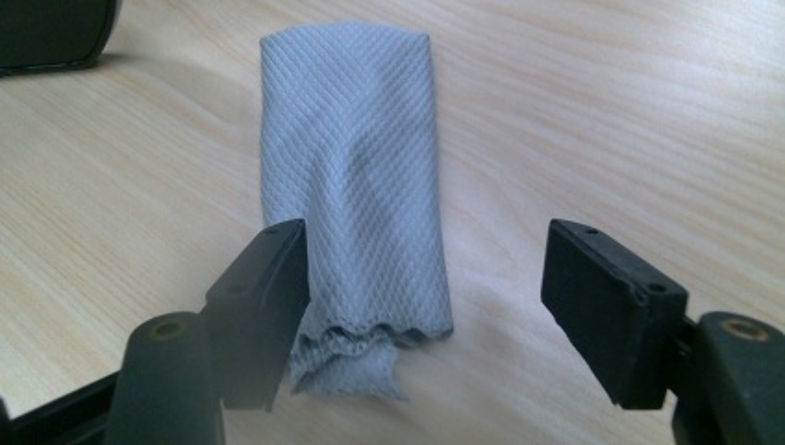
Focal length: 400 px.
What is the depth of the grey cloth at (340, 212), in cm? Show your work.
True size ≈ 6.0 cm
Edges: (265, 219), (435, 205)
Size in the image = √((435 - 265)² + (219 - 205)²) = 171 px
Distance = focal length · true size / size in the image = 400 · 6.0 / 171 = 14.0 cm
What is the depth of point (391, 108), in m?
0.15
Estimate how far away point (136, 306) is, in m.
0.14
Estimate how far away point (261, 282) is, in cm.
7.2
